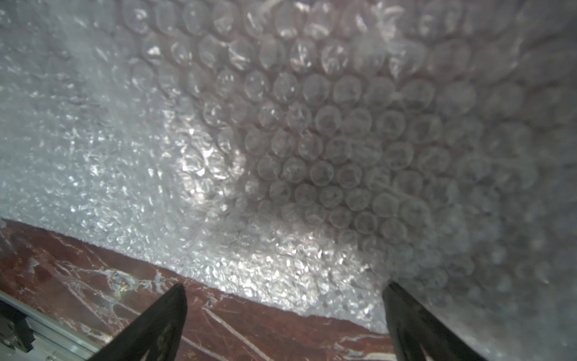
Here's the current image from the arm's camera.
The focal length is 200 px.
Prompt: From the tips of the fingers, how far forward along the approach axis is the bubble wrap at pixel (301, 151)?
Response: 1.7 centimeters

